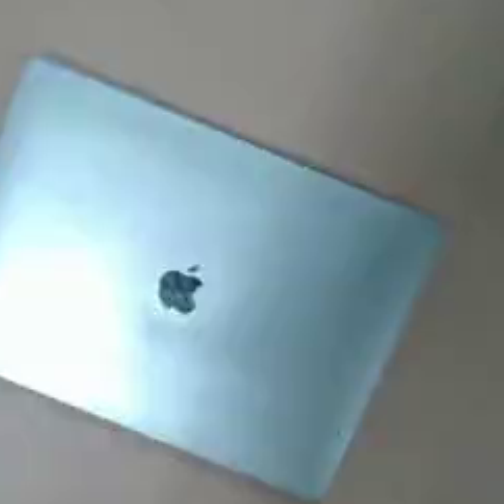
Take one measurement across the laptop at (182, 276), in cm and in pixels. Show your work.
Actual span ≈ 21.3 cm
Edges: (123, 423), (240, 138)
Span in the image = sqrt((240 - 123)^2 + (423 - 138)^2) = 308 px
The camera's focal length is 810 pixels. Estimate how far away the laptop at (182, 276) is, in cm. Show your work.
Distance from the camera = focal length * actual span / span in the image = 810 * 21.3 / 308 = 56.0 cm
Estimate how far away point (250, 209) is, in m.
0.551
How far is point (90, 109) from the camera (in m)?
0.544
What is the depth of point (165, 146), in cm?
54.6
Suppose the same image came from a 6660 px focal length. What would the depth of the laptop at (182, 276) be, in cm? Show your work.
Distance from the camera = focal length * actual span / span in the image = 6660 * 21.3 / 308 = 460.6 cm
